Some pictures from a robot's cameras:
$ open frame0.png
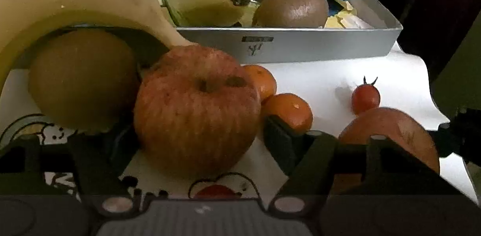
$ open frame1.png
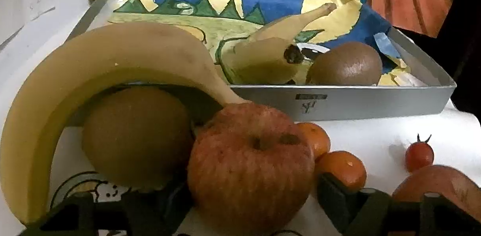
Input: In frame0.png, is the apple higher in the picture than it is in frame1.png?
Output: yes
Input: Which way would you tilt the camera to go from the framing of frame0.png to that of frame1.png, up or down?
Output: up
